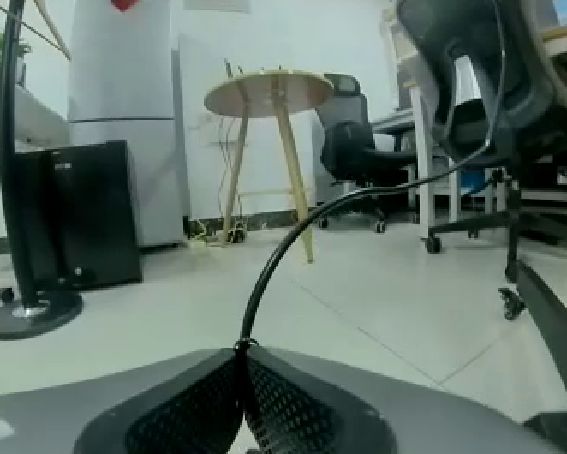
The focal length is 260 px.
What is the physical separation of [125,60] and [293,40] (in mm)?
1257

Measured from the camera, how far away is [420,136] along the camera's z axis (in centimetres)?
113.7

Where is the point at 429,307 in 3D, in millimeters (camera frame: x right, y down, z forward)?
(350, 188, 575)

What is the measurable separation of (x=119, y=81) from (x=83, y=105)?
21.0cm

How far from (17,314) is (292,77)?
117.0cm

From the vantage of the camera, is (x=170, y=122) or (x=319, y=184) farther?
(x=319, y=184)

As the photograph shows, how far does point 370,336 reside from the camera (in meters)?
0.483

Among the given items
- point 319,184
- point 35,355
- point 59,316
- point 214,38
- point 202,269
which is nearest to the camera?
point 35,355

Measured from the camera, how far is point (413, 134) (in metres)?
1.765

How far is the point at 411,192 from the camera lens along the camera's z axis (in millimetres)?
2363

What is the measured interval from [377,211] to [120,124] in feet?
4.813

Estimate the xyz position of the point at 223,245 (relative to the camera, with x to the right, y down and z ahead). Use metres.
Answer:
(-0.308, 0.099, 1.302)

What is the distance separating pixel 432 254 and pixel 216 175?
4.171 ft

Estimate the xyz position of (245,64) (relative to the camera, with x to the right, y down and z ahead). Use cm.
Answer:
(-22.8, -111.6, 157.3)

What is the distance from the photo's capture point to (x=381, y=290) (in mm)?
699

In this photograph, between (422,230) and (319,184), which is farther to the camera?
(319,184)

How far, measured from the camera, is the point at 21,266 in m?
0.464

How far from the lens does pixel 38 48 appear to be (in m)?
1.095

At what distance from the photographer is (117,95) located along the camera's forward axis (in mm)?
984

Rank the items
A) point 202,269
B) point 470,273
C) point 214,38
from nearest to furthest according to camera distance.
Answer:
1. point 470,273
2. point 202,269
3. point 214,38

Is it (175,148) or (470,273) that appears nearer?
(470,273)

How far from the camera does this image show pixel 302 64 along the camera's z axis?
175.4 cm

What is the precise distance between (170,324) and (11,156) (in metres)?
0.607
